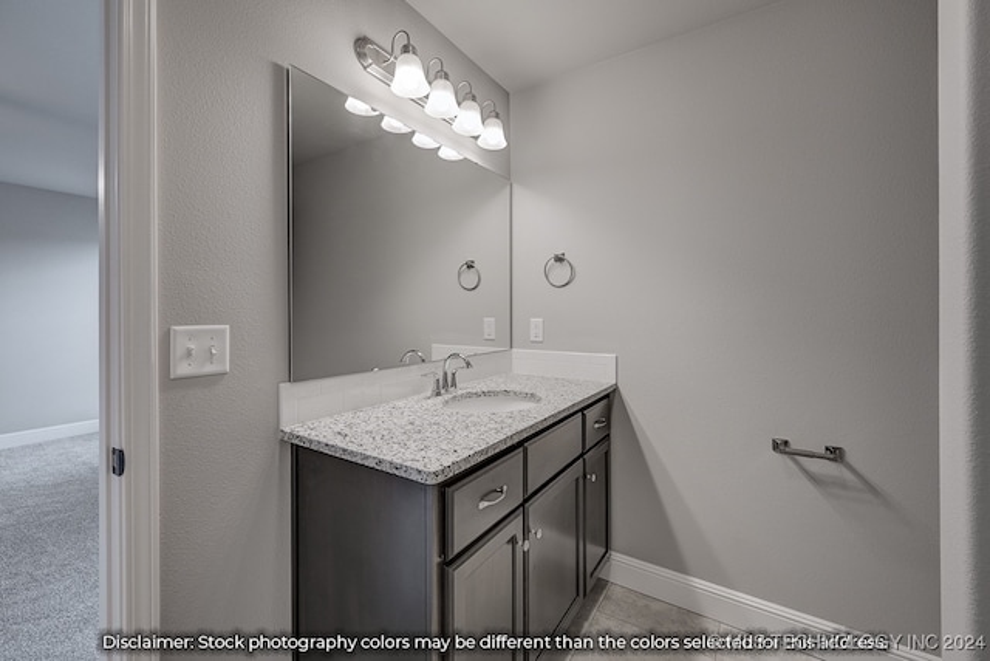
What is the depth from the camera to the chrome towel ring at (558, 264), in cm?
209.0
